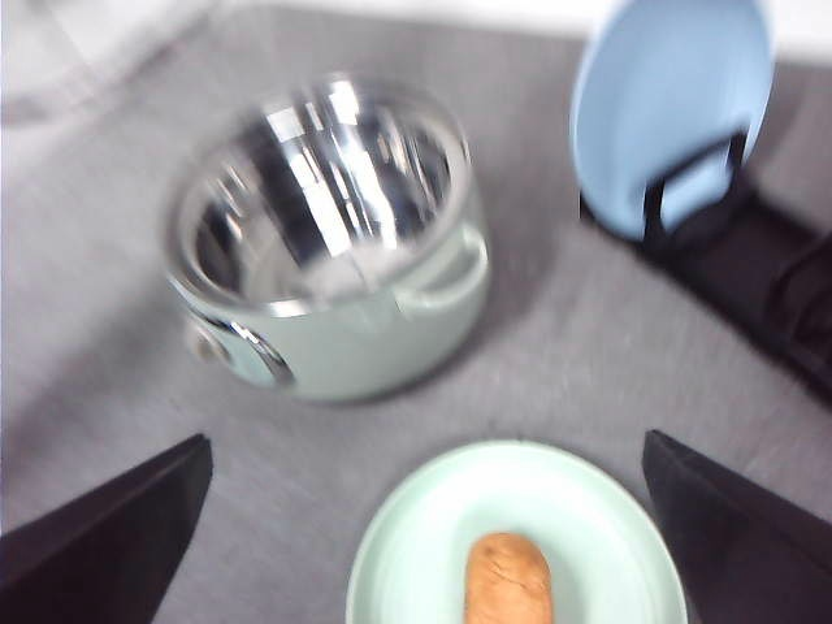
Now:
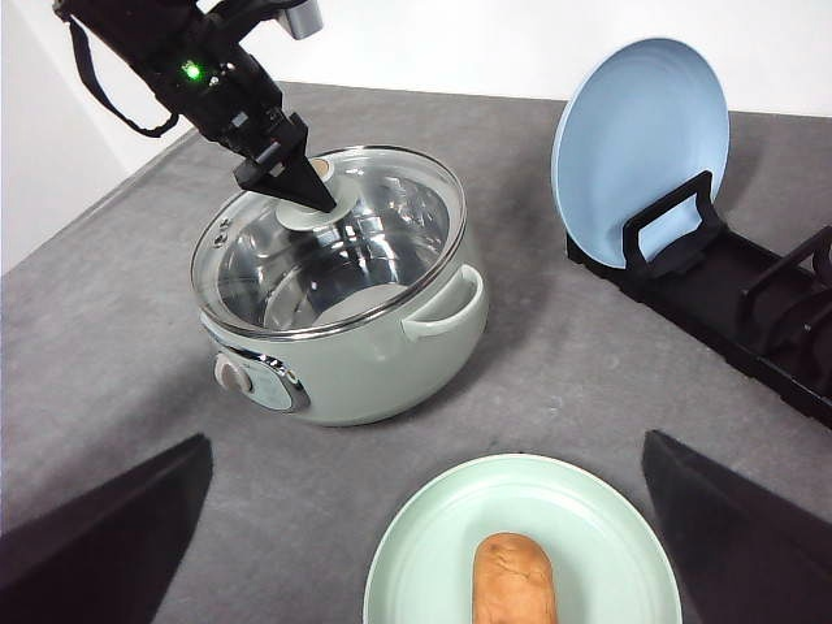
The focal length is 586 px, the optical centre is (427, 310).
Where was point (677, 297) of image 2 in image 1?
[699, 270]
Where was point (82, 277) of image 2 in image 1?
[52, 220]
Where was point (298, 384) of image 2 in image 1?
[281, 360]
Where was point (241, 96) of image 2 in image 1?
moved
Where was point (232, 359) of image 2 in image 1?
[207, 331]
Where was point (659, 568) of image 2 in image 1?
[664, 574]
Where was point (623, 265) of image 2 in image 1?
[641, 232]
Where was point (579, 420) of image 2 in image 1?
[585, 405]
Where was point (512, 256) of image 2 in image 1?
[519, 215]
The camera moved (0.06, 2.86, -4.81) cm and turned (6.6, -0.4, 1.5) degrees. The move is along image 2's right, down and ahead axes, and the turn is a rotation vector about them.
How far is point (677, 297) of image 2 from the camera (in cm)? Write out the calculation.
Same point in image 1: (699, 270)
Lens distortion: small
Corrected for the turn = (699, 270) rotated by (-6.6, 0.4, -1.5) degrees = (703, 330)
Shift in y = 330 − 297 = 33 px
Pixels from centre = 330 − 310 = 20 px
Depth = (focal length × move down − pixels from centre × move ahead) ÷ shift = (586 × 2.86 − 20 × (-4.81)) ÷ 33 = (1675.96 − (-96.2)) ÷ 33 = 1772.16 ÷ 33 = 53.7 cm
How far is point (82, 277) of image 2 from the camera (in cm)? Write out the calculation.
Same point in image 1: (52, 220)
Lens distortion: small
Corrected for the turn = (52, 220) rotated by (-6.6, 0.4, -1.5) degrees = (60, 298)
Shift in x = 60 − 82 = -22 px
Pixels from centre = 60 − 427 = -367 px
Depth = (focal length × move right − pixels from centre × move ahead) ÷ shift = (586 × 0.06 − (-367) × (-4.81)) ÷ (-22) = (35.16 − 1765.27) ÷ (-22) = -1730.11 ÷ (-22) = 78.6 cm
